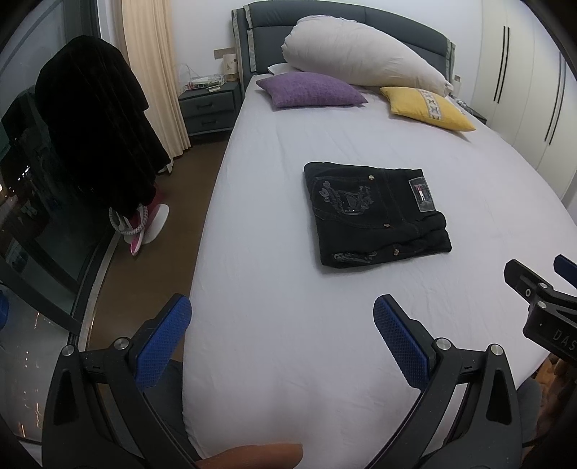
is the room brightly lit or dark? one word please bright
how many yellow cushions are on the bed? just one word one
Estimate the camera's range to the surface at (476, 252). I'd estimate 321 millimetres.
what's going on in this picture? robot grippers reach in over a bed with a white sheet, some pillows and a folded dark piece of clothing on it, with a nightstand, curtain and white wardrobe around it.
